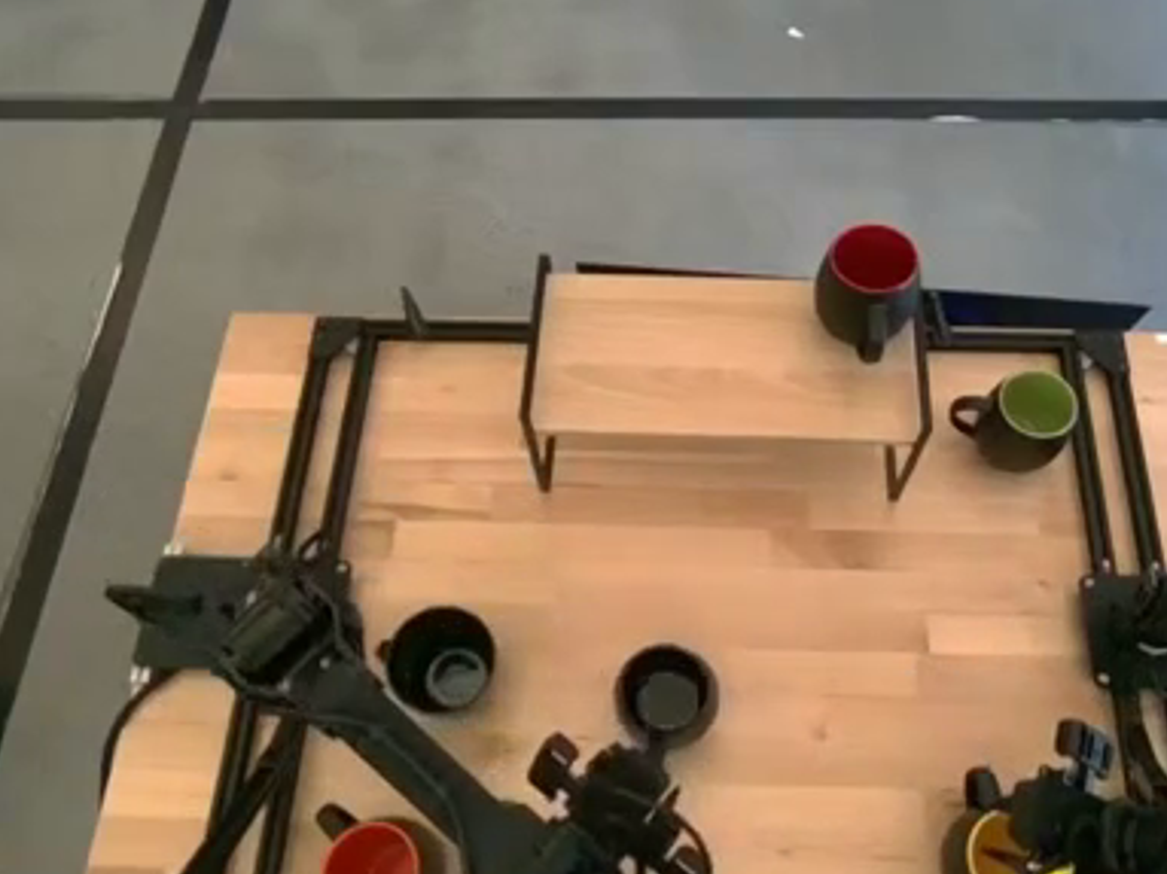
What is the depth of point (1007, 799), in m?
0.82
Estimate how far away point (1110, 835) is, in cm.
71.3
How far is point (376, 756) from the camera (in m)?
0.65
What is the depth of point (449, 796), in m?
0.66
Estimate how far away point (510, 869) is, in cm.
66.4
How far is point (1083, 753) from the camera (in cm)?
76.9
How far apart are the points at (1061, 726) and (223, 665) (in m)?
0.64
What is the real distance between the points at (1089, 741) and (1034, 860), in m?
0.12
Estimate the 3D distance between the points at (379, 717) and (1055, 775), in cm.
52.5
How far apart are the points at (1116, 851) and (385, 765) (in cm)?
52.2
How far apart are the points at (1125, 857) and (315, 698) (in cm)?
57.9
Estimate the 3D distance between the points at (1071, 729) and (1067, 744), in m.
0.01
